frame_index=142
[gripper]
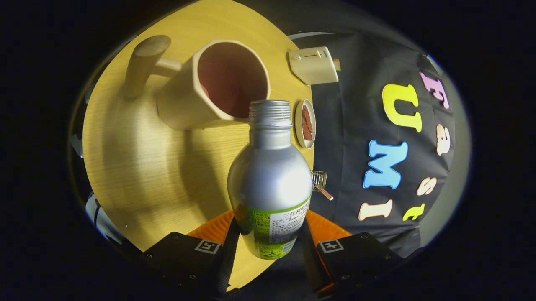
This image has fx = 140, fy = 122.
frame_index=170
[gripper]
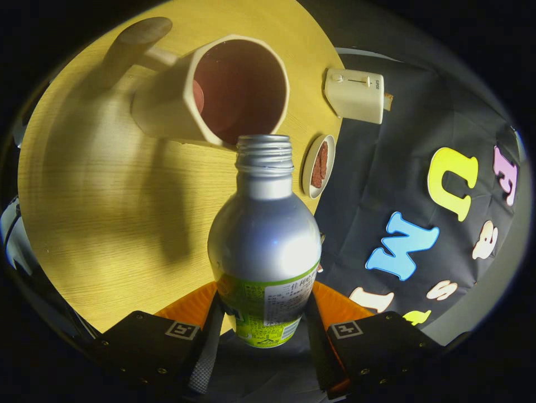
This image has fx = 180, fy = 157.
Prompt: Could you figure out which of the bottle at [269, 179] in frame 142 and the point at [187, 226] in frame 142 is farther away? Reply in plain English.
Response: Looking at the bottle at [269, 179] in frame 142 and the point at [187, 226] in frame 142, the one further back is the point at [187, 226] in frame 142.

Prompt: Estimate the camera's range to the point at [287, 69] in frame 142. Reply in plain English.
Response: Relative to the camera, the point at [287, 69] in frame 142 sits at a depth of 0.427 m.

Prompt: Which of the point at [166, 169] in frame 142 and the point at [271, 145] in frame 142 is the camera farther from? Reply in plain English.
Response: As for the point at [166, 169] in frame 142 and the point at [271, 145] in frame 142, the farther away is the point at [166, 169] in frame 142.

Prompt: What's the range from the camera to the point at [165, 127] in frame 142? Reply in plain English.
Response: From the lens, the point at [165, 127] in frame 142 is about 0.159 m away.

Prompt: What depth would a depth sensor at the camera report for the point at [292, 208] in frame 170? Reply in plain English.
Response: The distance from the camera to the point at [292, 208] in frame 170 is 0.086 m.

